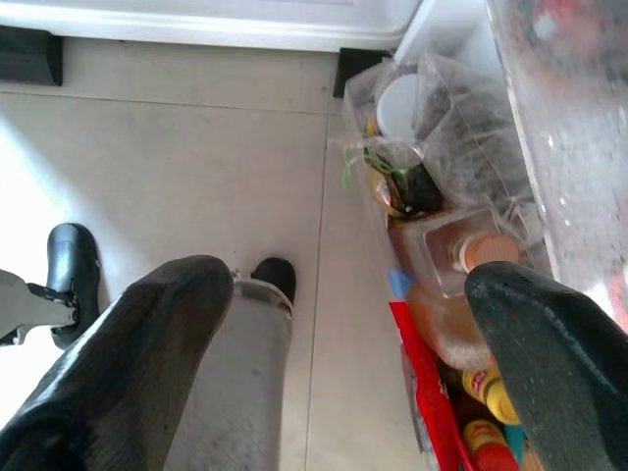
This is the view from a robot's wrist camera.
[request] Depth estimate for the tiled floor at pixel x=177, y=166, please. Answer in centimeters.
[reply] ~59.7 cm
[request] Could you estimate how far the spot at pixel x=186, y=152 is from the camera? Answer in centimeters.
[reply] ~59.7 cm
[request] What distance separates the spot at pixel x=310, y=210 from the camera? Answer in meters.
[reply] ~0.606 m
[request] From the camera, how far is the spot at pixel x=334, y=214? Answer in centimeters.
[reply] ~60.7 cm
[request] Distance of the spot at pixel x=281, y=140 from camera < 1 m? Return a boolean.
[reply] True
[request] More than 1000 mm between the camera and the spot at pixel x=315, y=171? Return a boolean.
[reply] False
